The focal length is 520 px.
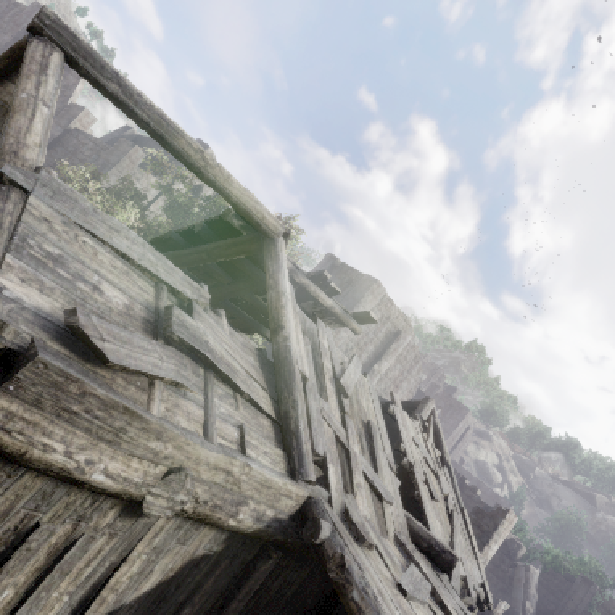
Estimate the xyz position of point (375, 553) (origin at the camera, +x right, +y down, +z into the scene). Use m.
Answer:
(1.05, 3.64, 7.63)

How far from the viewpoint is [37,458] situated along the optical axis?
4.69 metres

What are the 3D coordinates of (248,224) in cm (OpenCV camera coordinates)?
(-120, -177, 1121)

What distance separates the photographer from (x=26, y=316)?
4.78m

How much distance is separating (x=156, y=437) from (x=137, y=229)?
60.4ft

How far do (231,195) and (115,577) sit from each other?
6282 mm

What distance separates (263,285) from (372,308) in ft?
72.9

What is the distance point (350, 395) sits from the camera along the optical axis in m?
10.0

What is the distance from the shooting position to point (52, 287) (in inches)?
205

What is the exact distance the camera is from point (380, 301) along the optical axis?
113ft

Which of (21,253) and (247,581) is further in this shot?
(247,581)

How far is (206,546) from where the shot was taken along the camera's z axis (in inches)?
260

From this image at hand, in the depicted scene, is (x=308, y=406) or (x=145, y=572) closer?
(x=145, y=572)

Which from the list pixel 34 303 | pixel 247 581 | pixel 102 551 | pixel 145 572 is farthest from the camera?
pixel 247 581

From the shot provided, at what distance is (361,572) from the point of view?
22.0ft

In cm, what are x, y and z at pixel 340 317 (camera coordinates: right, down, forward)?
(93, 28, 1351)

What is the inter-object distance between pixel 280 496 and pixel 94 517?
2422 mm

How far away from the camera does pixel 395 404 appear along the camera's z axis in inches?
537

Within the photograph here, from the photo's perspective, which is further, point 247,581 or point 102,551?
point 247,581

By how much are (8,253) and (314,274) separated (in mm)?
7976

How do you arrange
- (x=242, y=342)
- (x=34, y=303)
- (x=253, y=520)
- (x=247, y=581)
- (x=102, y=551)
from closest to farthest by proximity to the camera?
(x=34, y=303)
(x=102, y=551)
(x=253, y=520)
(x=247, y=581)
(x=242, y=342)

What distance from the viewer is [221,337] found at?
7.38 metres

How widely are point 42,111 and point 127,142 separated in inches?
1157
